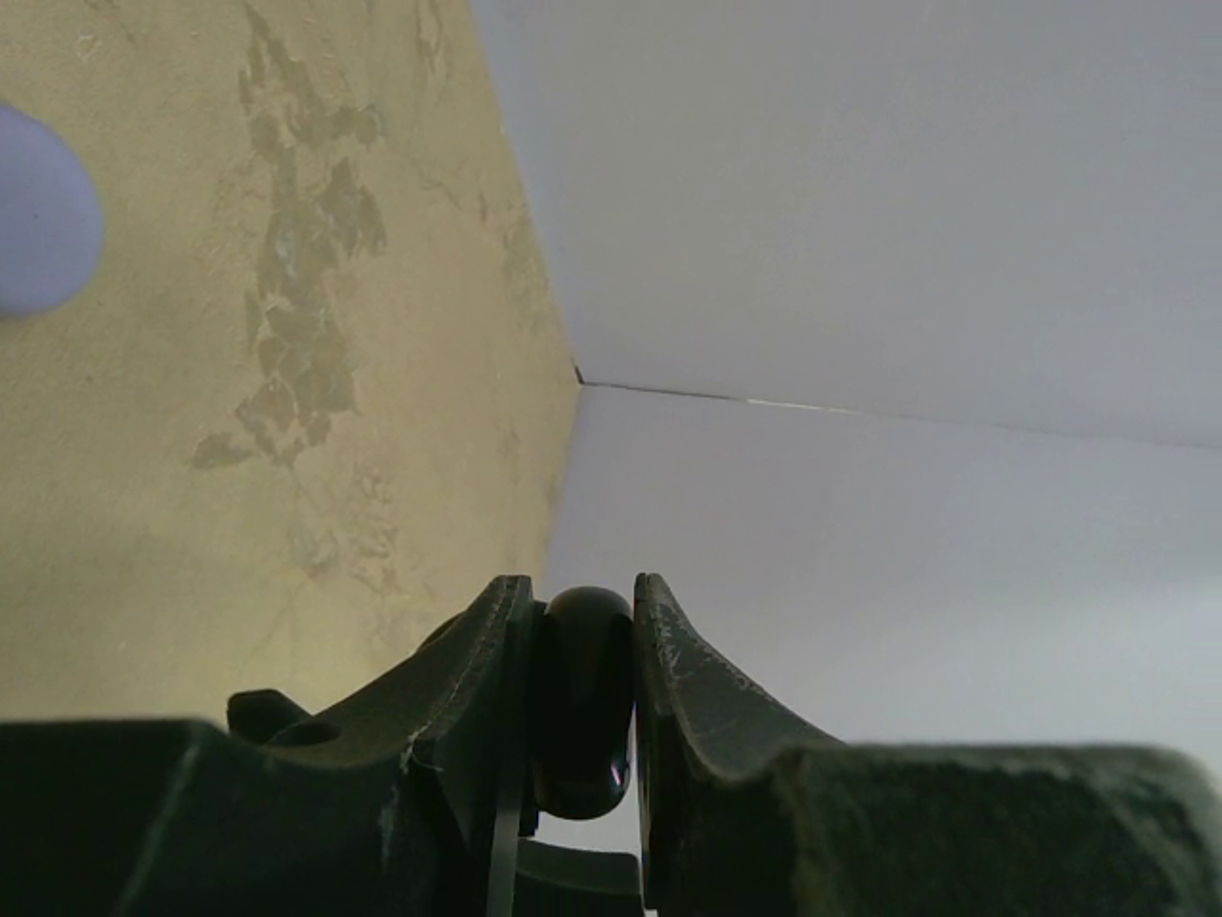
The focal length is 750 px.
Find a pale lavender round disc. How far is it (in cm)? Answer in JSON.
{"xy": [48, 199], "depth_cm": 18.1}
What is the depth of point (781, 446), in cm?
91.6
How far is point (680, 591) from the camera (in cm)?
84.8
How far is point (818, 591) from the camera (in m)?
0.839
